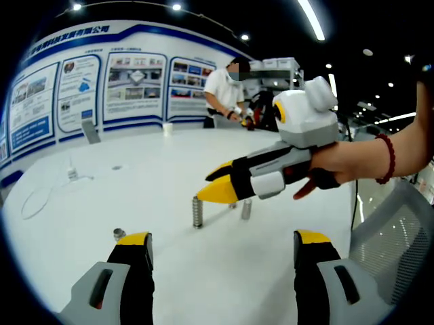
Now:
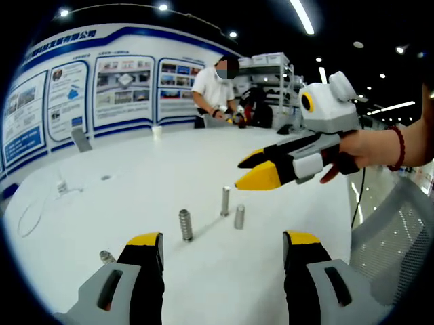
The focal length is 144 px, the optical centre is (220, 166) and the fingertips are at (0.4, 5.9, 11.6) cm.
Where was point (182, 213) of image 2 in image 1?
[195, 199]
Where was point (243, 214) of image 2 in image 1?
[250, 207]
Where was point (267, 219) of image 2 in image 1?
[272, 213]
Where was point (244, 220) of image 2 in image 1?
[250, 212]
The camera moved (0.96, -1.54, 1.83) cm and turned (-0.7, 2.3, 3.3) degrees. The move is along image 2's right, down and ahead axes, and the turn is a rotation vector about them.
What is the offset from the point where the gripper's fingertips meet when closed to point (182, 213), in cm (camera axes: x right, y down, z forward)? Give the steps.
Same point in image 1: (195, 199)
Lens distortion: too large to triangulate
Estimated depth ≈ 17.6 cm
Right of the camera ≈ -4.9 cm
Down from the camera ≈ 6.2 cm
Offset = (right, down, depth) - fingertips = (-4.9, 6.2, 17.6) - (0.4, 5.9, 11.6) = (-5.3, 0.3, 6.0) cm
Would closing now pinch that exact spot? no
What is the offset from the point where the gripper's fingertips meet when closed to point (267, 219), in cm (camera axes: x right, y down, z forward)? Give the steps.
Same point in image 1: (272, 213)
Lens distortion: too large to triangulate
Estimated depth ≈ 24.6 cm
Right of the camera ≈ 8.8 cm
Down from the camera ≈ 10.0 cm
Offset = (right, down, depth) - fingertips = (8.8, 10.0, 24.6) - (0.4, 5.9, 11.6) = (8.4, 4.1, 13.0) cm
Would closing now pinch that exact spot? no
